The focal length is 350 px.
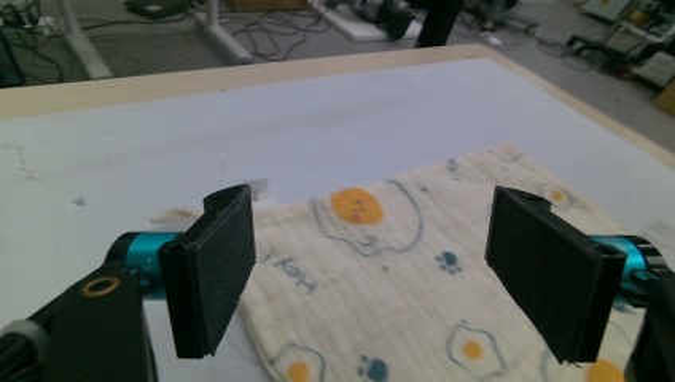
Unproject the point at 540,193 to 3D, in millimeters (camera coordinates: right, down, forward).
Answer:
(173, 2, 294)

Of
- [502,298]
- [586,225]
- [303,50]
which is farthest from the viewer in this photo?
[303,50]

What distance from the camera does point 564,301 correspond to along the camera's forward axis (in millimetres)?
71

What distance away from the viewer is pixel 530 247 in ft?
0.271

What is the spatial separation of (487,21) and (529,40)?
388 millimetres

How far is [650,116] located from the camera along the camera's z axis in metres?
2.271

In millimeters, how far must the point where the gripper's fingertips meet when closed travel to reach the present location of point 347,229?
109

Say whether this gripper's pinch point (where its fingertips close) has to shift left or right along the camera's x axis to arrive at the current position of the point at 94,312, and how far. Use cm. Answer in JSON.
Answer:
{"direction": "left", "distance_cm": 4.9}

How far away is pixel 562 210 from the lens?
0.926ft

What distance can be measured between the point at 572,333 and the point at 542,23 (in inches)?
160.07

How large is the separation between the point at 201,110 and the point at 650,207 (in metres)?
0.405

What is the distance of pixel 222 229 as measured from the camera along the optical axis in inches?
3.12

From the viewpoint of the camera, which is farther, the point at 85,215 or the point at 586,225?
the point at 586,225

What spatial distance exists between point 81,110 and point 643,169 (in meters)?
0.522

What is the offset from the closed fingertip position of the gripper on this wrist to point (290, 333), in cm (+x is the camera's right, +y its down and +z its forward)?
(-3.3, 6.2, 5.5)

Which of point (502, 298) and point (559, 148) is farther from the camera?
point (559, 148)

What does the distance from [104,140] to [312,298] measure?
178 mm

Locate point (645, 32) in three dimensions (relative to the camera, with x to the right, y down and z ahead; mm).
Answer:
(2754, -1419, 3078)

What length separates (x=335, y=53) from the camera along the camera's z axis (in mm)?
1951

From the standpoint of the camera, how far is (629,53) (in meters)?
2.800

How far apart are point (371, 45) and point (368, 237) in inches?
82.91

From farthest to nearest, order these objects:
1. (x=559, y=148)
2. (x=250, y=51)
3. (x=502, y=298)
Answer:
1. (x=250, y=51)
2. (x=559, y=148)
3. (x=502, y=298)

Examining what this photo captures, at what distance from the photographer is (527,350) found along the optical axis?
0.187 m

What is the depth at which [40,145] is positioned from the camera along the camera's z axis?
21.8 cm

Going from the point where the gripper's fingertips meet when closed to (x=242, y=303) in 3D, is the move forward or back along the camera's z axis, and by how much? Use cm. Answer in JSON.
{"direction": "forward", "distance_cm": 6.1}

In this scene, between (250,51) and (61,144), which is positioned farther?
(250,51)

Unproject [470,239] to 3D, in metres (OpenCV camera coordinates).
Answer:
(0.091, 0.033, 0.237)
